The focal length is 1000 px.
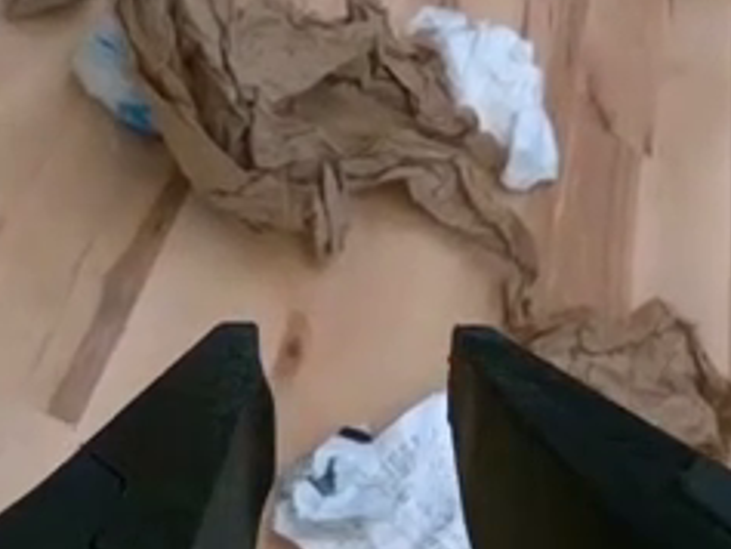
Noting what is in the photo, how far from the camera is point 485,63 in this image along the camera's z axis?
15.61 inches

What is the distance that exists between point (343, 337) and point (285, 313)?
2.1 centimetres

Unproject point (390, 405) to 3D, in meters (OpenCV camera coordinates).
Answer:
(0.007, 0.041, 0.325)

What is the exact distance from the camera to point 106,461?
0.072 meters

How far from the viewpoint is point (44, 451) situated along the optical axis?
0.264 metres

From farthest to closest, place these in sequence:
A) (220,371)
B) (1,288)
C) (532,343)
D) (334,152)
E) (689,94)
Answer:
(689,94)
(532,343)
(334,152)
(1,288)
(220,371)

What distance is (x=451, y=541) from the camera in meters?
0.292

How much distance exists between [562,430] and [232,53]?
236 millimetres

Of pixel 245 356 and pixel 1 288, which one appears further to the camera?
pixel 1 288

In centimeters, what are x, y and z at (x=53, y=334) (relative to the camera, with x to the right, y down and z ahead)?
(-8.9, 1.7, 27.9)

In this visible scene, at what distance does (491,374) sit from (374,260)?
256 millimetres

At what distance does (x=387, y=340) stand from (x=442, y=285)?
0.114ft

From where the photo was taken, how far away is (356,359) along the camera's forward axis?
0.326 meters

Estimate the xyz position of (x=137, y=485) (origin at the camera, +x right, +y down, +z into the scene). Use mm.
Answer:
(-16, 14, 68)

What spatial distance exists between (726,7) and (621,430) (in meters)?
0.523

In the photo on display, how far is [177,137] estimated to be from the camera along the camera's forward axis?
0.955 feet

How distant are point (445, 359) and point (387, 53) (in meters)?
0.113

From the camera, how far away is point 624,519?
6.8 cm

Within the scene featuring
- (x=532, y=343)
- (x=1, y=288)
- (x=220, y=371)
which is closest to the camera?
(x=220, y=371)

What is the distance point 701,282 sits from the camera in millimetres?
430

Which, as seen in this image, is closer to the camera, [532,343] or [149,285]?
[149,285]

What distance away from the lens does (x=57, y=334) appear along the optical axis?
0.279m

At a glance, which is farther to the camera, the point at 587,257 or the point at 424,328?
the point at 587,257
